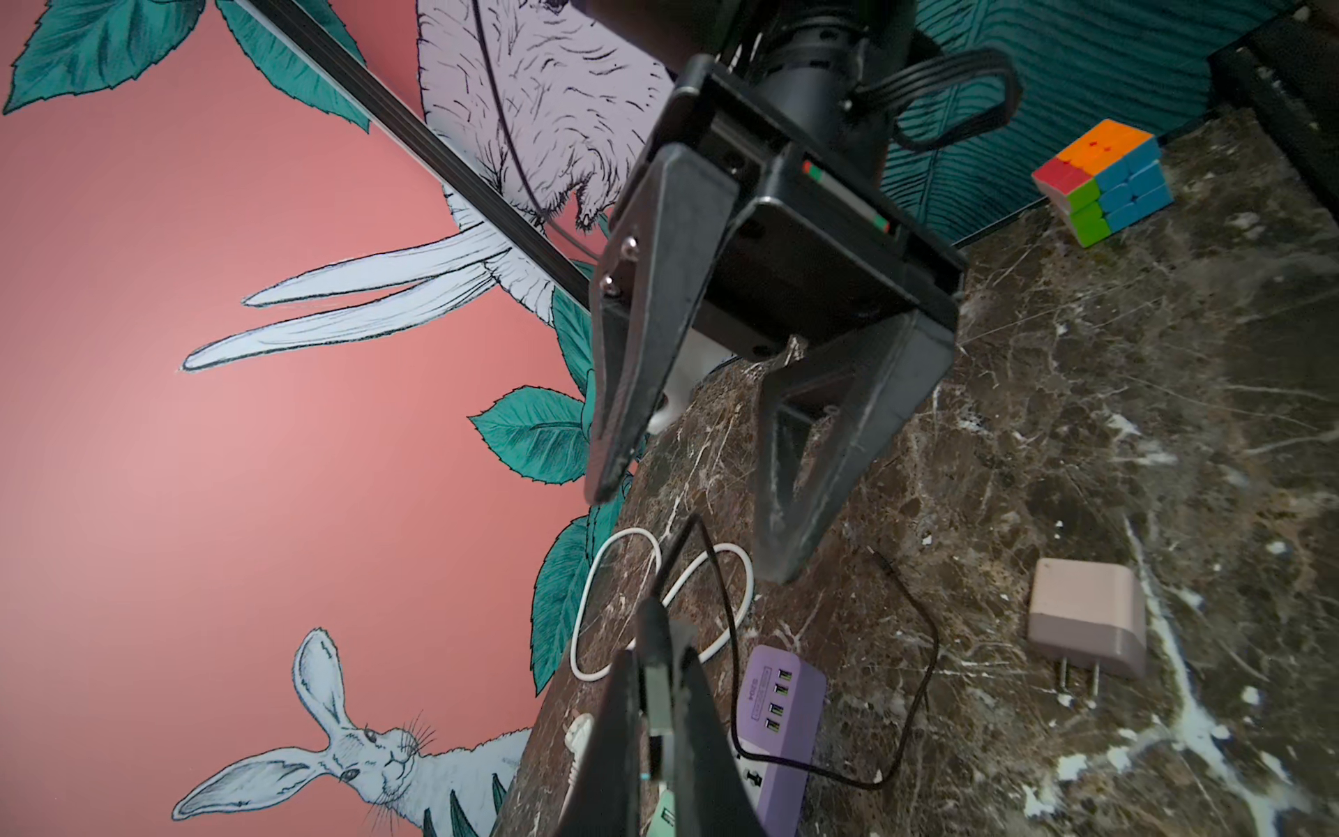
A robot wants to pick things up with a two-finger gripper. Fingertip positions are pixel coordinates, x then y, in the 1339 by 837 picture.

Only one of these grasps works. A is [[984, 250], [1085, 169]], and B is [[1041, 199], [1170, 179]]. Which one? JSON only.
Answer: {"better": "B", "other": "finger_hits_object"}

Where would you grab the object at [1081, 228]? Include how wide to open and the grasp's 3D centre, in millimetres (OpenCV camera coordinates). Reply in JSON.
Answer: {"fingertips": [[1038, 220], [1181, 150]], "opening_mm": 86, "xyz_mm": [357, -162, 374]}

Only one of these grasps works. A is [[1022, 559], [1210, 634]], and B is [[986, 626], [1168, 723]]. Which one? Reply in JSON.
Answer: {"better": "A", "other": "slips"}

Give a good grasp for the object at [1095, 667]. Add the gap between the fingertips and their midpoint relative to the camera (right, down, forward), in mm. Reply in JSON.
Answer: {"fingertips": [[1022, 612], [1181, 640]], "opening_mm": 64, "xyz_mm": [231, 108, 248]}

